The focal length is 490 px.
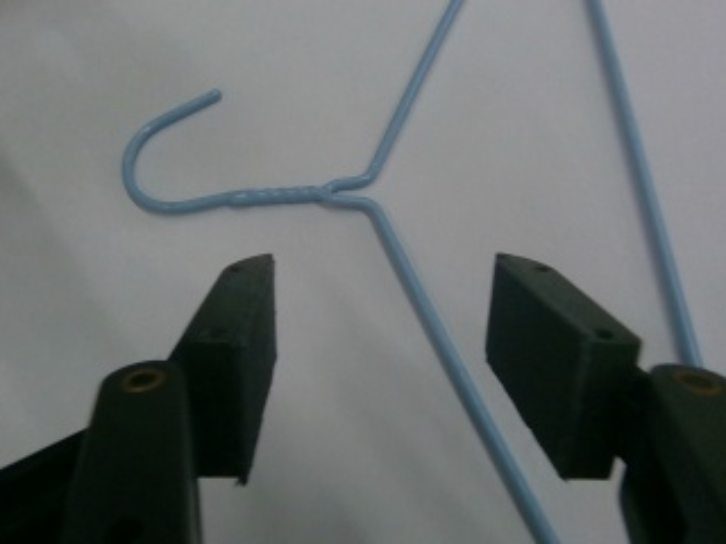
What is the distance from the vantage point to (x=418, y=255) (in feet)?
0.588

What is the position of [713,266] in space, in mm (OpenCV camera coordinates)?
(121, -2, 175)

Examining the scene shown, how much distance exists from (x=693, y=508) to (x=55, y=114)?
9.72 inches

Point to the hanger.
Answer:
[432,334]

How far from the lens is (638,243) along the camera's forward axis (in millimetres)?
179

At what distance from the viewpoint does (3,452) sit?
0.156 meters

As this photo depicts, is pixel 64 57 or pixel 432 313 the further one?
pixel 64 57

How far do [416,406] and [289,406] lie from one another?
41 millimetres

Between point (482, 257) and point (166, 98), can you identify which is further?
point (166, 98)

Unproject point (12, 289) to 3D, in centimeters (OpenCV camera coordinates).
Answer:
(-13.1, 0.6, 17.7)

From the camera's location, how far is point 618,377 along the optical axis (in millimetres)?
74

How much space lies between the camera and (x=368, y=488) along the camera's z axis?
151 mm

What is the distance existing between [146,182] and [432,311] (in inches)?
4.85

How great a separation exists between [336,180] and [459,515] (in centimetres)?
12.2

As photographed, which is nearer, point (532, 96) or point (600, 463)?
point (600, 463)

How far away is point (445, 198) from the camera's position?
18.8 centimetres

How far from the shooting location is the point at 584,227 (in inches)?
7.16

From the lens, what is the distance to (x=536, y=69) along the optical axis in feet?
0.689
